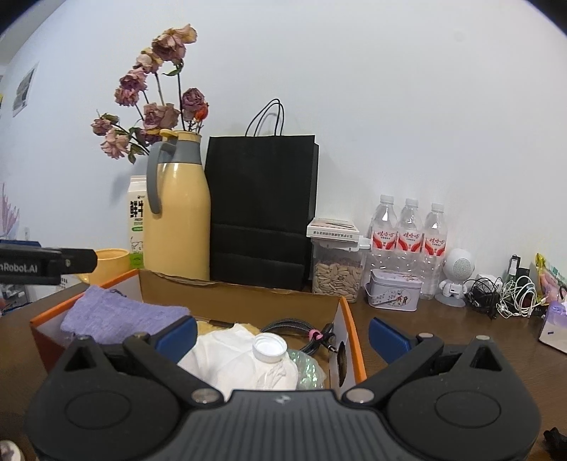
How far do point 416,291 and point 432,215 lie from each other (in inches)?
7.70

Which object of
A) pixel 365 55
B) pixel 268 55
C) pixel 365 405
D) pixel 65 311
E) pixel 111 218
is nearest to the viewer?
pixel 365 405

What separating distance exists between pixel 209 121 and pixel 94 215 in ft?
1.893

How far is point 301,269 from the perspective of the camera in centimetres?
53.5

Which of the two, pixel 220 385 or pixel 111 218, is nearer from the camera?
pixel 220 385

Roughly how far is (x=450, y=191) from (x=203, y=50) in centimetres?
79.6

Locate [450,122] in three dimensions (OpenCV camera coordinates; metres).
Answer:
(0.414, -0.332, 0.497)

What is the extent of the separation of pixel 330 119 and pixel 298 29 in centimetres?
30.0

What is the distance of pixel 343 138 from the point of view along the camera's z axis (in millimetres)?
572

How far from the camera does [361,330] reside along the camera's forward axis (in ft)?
1.334

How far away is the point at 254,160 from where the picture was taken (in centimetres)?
52.8

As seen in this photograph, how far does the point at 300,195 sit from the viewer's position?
20.03 inches

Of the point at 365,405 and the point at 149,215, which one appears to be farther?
the point at 149,215

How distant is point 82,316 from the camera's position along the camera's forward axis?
0.747ft

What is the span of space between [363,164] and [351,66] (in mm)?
266

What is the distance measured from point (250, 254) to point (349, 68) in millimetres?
525

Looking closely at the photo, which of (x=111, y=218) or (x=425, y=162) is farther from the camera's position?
(x=111, y=218)

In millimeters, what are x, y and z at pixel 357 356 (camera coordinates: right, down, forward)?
(63, 87, 211)

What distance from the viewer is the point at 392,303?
48.9 centimetres

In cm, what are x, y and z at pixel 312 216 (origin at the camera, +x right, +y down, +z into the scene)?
(5.9, -8.4, 55.3)

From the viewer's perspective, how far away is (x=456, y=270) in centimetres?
51.2

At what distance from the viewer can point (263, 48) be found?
0.553 m

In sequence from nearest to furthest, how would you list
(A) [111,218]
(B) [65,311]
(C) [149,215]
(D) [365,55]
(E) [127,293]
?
(B) [65,311] < (E) [127,293] < (C) [149,215] < (D) [365,55] < (A) [111,218]
